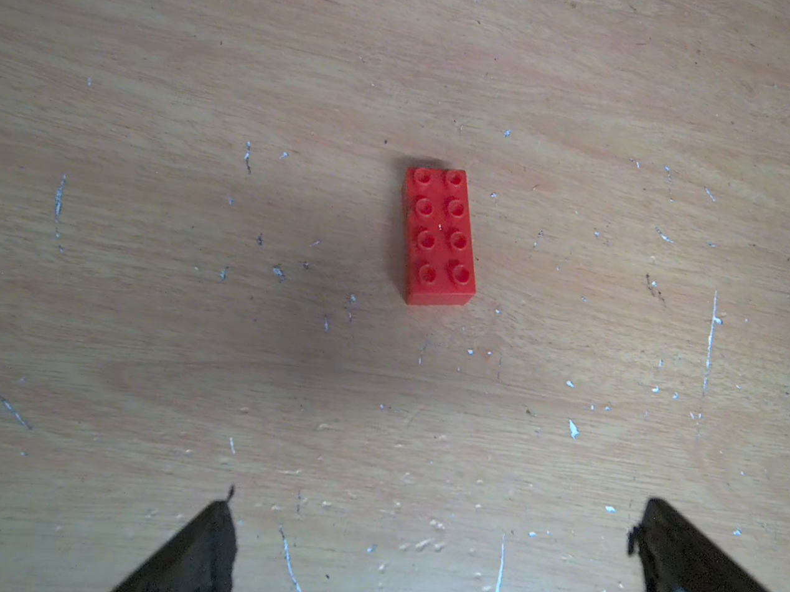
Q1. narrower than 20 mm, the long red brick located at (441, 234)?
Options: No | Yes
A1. No

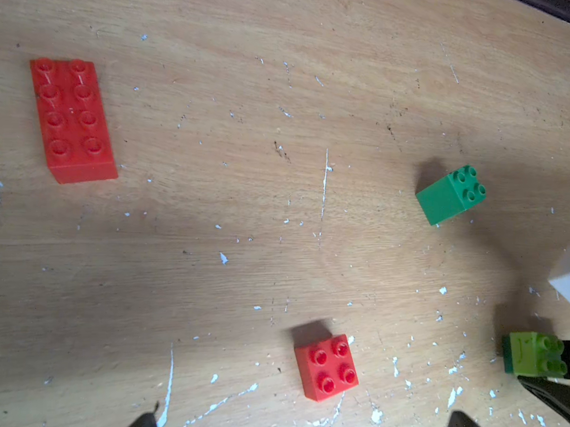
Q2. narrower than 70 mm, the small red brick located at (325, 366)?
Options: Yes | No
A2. Yes

